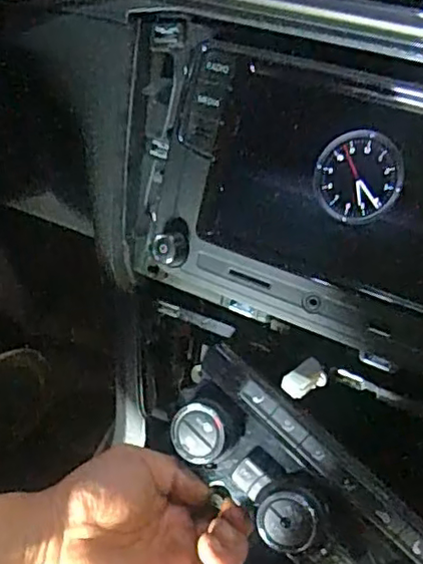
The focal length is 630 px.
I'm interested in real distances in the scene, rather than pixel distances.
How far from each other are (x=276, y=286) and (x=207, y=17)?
14.9 centimetres

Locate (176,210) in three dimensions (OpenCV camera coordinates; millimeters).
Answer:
(-20, -39, 365)

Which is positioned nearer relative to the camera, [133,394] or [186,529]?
[186,529]

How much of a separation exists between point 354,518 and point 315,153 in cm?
19.6

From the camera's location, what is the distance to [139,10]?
1.223 ft

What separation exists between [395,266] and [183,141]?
13.6 centimetres

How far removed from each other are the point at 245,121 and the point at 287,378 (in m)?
0.143

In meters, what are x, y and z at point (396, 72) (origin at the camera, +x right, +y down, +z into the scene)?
(0.089, -0.098, 0.314)

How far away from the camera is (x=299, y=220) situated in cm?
33.7

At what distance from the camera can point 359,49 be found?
0.320 m

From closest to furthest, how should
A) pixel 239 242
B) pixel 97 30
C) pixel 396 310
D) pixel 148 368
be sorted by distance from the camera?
pixel 396 310
pixel 239 242
pixel 97 30
pixel 148 368

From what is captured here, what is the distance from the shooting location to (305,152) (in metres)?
0.337

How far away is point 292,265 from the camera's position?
0.335 meters

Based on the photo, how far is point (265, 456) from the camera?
1.184 feet

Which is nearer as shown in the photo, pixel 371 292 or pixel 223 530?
pixel 371 292

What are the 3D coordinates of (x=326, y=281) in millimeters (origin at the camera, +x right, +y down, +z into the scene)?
(60, 1, 328)

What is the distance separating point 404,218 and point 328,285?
50 mm

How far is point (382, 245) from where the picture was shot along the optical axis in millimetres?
317

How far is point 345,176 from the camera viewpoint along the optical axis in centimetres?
32.7

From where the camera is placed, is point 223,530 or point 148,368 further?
point 148,368

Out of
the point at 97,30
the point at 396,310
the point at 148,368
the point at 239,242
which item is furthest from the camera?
the point at 148,368

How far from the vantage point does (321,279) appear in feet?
1.079

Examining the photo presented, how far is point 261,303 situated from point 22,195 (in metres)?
0.277
